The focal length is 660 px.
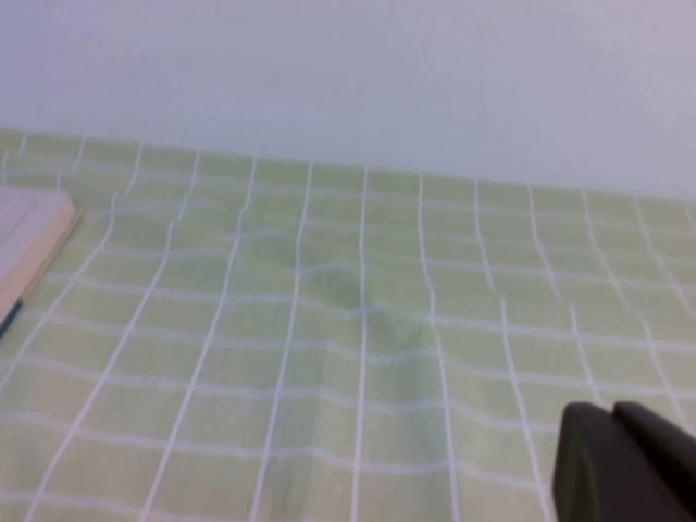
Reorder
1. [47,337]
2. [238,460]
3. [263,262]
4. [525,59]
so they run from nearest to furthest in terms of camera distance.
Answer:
[238,460] → [47,337] → [263,262] → [525,59]

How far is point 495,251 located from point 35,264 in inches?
12.83

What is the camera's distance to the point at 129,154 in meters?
0.558

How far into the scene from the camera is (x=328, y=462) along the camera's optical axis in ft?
1.071

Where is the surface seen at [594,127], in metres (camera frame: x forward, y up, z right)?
(0.566, 0.126, 0.211)

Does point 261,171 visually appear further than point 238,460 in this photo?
Yes

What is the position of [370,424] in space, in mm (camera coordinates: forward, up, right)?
(350, -79, 13)

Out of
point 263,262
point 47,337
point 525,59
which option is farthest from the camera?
point 525,59

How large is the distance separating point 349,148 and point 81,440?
1.129 feet

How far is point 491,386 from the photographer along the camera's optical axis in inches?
15.13

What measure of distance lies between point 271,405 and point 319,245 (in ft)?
0.535

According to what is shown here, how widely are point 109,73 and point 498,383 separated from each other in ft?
1.288

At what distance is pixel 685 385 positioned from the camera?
0.405 metres

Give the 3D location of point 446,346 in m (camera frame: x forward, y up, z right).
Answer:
(0.405, -0.044, 0.062)

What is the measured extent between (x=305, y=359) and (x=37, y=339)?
15.1cm

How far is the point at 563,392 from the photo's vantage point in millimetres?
388

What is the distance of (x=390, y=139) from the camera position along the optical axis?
1.876 ft

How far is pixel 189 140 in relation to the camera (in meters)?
0.572

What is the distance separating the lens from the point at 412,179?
57.7cm

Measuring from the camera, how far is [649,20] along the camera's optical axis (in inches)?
20.25

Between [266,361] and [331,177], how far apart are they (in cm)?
23.2

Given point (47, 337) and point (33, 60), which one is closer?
point (47, 337)

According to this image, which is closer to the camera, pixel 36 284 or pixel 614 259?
pixel 36 284
